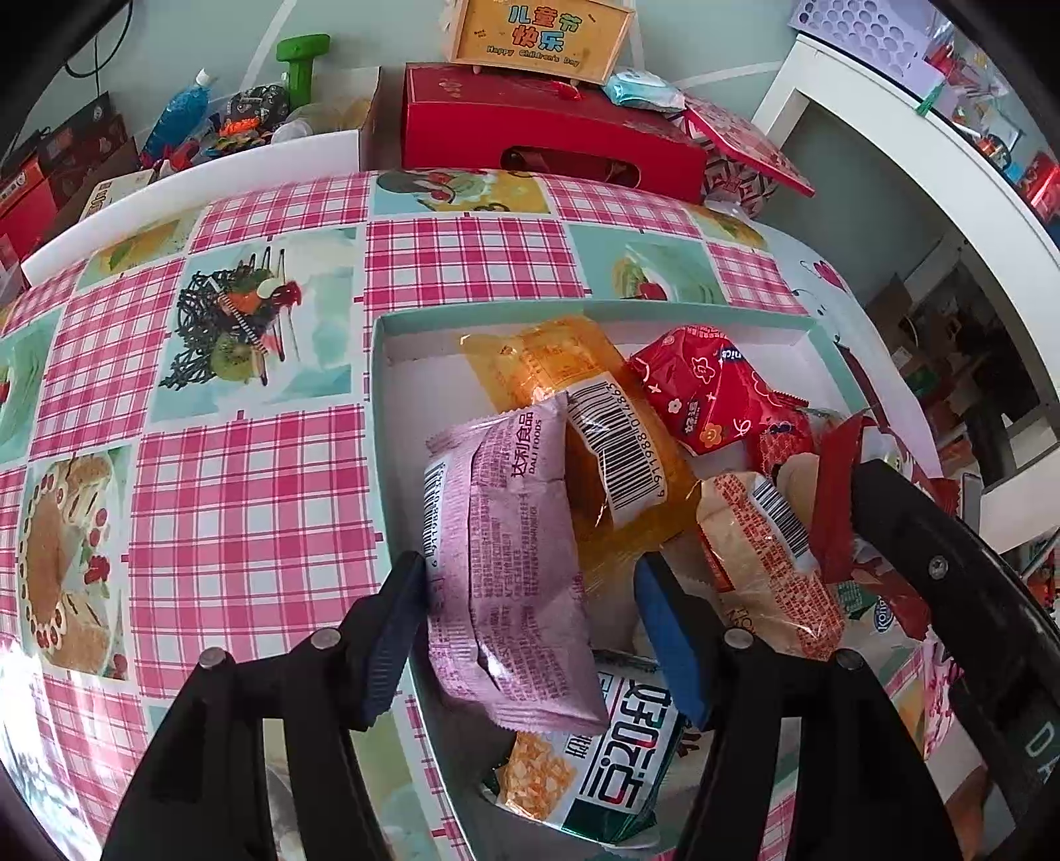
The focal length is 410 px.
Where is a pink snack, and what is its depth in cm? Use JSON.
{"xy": [505, 626], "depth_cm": 9.8}
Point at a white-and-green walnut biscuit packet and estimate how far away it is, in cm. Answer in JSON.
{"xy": [594, 787], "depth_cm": 9.0}
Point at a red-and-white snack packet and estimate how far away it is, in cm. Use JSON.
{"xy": [708, 396], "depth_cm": 15.6}
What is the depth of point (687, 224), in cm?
27.4
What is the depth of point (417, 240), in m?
0.208
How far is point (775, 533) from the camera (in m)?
0.128
